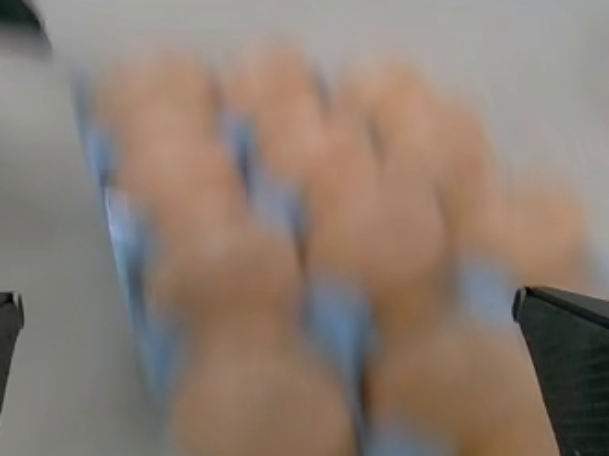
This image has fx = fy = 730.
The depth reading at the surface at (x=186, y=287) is 18.9 cm.
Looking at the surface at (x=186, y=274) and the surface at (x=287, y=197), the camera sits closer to the surface at (x=186, y=274).
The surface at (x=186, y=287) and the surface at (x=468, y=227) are 9.8 cm apart.
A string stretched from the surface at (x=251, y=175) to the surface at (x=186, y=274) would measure 6.7 cm.
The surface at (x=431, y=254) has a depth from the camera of 21.8 cm.
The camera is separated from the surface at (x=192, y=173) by 23.0 cm.
